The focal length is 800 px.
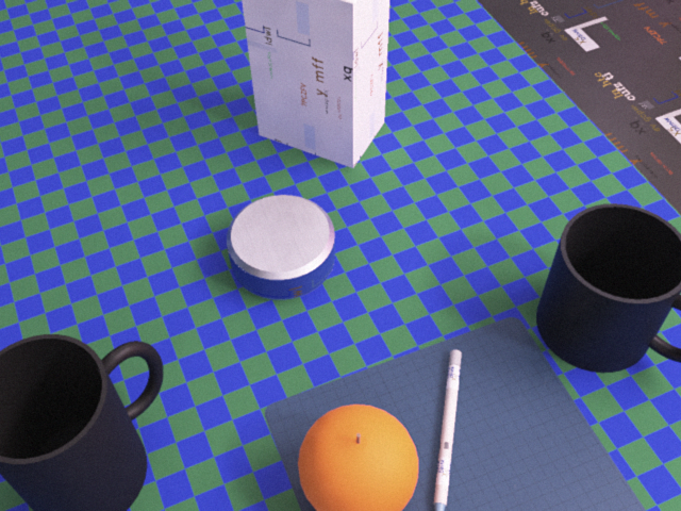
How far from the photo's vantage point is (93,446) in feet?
1.467

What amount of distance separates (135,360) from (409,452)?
0.740 ft

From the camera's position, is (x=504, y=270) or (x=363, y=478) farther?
(x=504, y=270)

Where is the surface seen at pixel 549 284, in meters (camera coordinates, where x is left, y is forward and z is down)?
(-0.147, 0.569, 0.021)

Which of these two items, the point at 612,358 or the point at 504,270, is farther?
the point at 504,270

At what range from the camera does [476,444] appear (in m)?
0.549

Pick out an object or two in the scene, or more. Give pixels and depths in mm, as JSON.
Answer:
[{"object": "can", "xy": [281, 247], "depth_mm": 610}, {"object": "pen", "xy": [447, 431], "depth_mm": 546}, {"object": "mug", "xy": [623, 268], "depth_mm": 606}]

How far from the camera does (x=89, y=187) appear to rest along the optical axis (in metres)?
0.698

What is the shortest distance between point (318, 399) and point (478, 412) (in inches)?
4.43

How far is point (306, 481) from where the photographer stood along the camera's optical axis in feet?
1.587

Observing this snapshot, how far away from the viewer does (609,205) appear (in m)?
0.560

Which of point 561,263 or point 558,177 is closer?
point 561,263

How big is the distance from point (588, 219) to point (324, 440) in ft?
0.799

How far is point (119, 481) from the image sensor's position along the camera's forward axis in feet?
1.623

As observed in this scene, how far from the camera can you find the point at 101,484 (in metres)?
0.478

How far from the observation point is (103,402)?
44.5 centimetres

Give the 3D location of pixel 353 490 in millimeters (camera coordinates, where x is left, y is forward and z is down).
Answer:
(-8, 468, 138)

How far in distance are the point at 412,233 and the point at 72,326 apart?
0.282 meters
